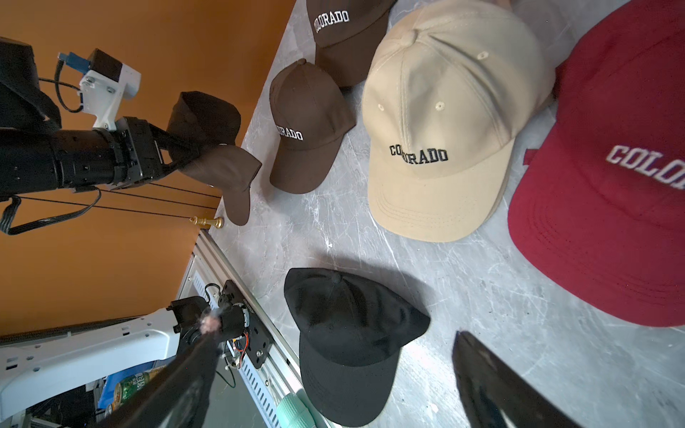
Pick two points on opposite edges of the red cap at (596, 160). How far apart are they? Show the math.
Actual size ~ 23.5 cm
Endpoints: (596, 25), (596, 307)
Apparent size = 307 - 25 = 282 px
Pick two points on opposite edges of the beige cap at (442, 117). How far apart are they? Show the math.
Actual size ~ 17.9 cm
Endpoints: (366, 82), (511, 149)
Apparent size = sqrt((511 - 366)**2 + (149 - 82)**2) = 160 px
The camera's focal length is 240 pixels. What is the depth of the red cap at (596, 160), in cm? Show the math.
Depth = focal length * actual size / apparent size = 240 * 23.5 / 282 = 20.0 cm
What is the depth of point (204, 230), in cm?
71.1
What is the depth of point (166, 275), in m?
0.705
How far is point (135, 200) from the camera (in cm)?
57.8
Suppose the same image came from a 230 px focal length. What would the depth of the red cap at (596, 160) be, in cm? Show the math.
Depth = focal length * actual size / apparent size = 230 * 23.5 / 282 = 19.2 cm
